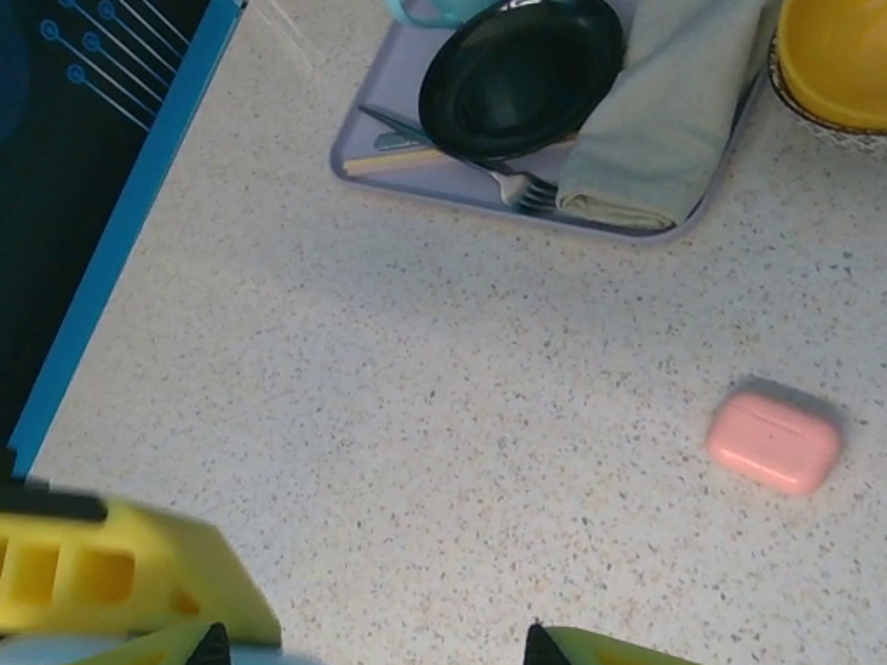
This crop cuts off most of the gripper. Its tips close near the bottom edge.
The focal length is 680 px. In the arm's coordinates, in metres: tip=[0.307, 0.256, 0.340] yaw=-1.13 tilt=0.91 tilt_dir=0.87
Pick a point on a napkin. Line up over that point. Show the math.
Napkin: pixel (639, 165)
Spot straight below the gripper: (668, 647)
Offset right in the image: about 0.028 m (measured in the arm's xy plane; from this camera angle, the point appears left of the landing spot)
Offset up in the image: about 0.281 m
Image right, in the arm's axes = (cos(yaw), sin(yaw)) = (cos(-1.13), sin(-1.13)) = (0.427, -0.904)
Image up, in the arm's axes = (-sin(yaw), cos(yaw)) = (0.904, 0.427)
Move = offset right * image right + offset up * image up = 0.028 * (0.427, -0.904) + 0.281 * (0.904, 0.427) = (0.266, 0.095) m
New position = tip + move = (0.307, 0.256) + (0.266, 0.095) = (0.573, 0.351) m
Distance to move = sqrt(0.266^2 + 0.095^2) = 0.282 m
Lined up to begin with (within 0.02 m)? 0.282 >= 0.02, so no
